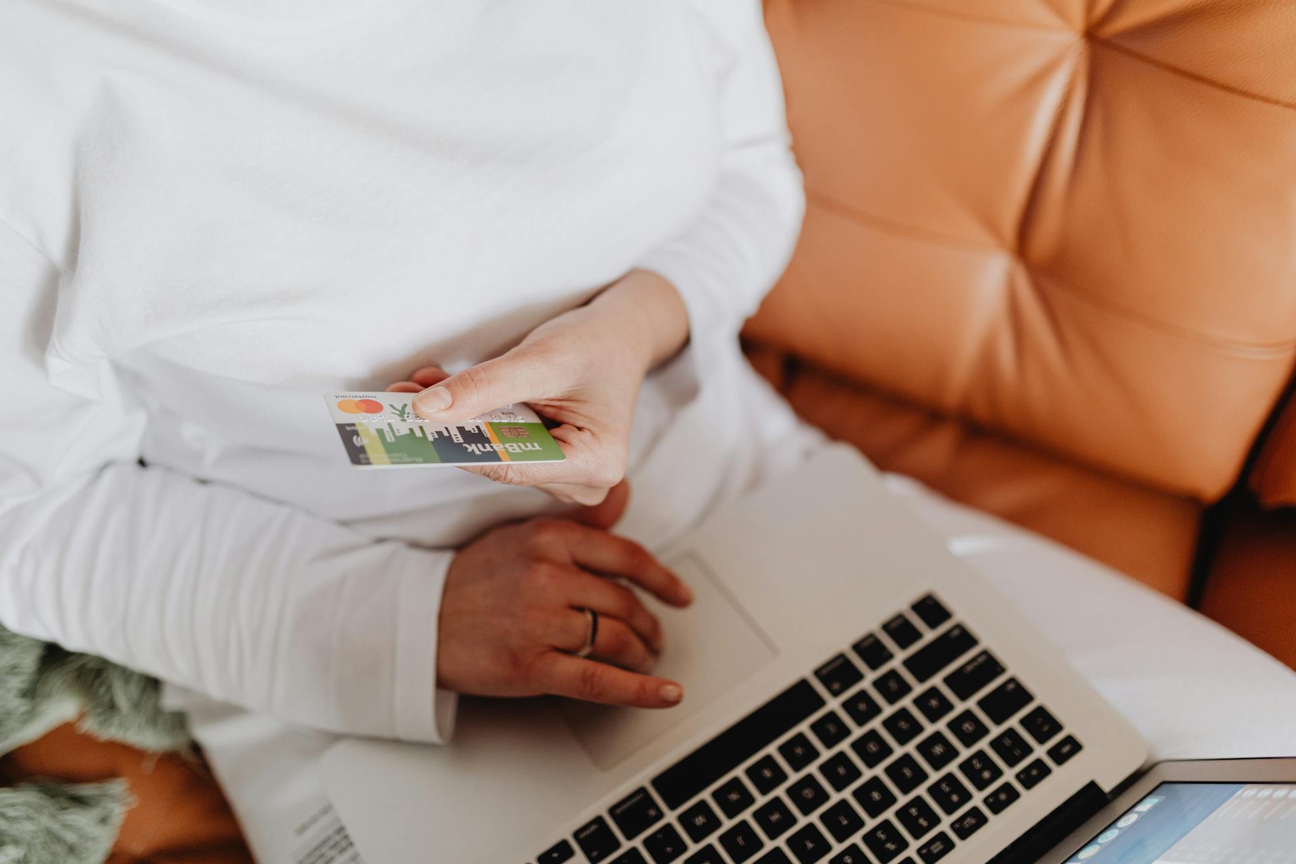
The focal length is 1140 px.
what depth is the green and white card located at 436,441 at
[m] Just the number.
0.412
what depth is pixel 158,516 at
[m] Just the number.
0.503
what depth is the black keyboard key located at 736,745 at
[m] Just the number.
0.484
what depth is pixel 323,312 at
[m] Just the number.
0.446
